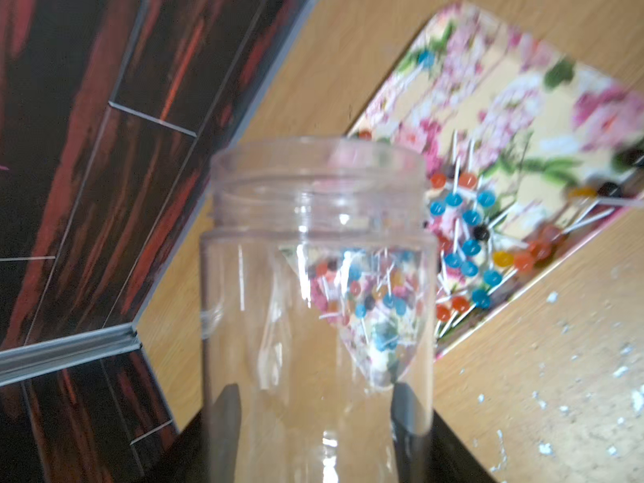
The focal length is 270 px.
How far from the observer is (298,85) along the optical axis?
342 millimetres

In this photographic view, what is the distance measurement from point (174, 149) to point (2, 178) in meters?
0.164

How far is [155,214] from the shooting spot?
404mm

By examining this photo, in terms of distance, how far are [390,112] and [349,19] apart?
0.122 metres

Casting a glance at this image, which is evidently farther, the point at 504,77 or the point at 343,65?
the point at 343,65

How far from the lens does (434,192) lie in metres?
0.264

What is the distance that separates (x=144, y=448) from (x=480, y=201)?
66.2cm

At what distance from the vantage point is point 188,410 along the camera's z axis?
75 millimetres

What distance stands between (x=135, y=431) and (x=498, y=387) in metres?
0.612

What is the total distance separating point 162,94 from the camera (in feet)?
0.988

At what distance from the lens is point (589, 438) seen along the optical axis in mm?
215

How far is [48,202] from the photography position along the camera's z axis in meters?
0.293

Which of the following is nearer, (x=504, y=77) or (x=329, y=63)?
(x=504, y=77)

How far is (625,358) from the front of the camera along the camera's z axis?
0.207 m

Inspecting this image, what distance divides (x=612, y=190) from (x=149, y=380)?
0.674 m

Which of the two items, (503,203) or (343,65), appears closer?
(503,203)

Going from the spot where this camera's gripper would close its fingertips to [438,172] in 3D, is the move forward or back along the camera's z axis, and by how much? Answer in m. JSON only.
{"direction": "forward", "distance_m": 0.168}

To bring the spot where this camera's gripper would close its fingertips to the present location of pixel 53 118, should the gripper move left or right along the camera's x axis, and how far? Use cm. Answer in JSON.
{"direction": "left", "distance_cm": 25.4}

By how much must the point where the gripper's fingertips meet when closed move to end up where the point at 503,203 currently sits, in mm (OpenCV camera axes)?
(159, -82, 145)

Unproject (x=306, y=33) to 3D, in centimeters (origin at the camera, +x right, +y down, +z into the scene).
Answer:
(-1.9, -24.0, 33.6)

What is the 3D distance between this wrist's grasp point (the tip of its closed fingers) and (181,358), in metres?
0.439

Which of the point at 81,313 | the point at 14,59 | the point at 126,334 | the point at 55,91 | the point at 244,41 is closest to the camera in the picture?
the point at 14,59

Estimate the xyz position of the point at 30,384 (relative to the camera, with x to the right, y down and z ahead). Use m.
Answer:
(-0.506, 0.232, 0.445)

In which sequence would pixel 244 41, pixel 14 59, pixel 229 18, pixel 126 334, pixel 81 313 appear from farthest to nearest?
pixel 126 334 → pixel 81 313 → pixel 244 41 → pixel 229 18 → pixel 14 59

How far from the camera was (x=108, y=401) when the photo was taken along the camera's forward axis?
0.502 meters

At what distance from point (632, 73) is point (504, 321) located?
0.195 m

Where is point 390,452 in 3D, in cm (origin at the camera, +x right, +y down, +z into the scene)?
(1.5, 4.5, 6.2)
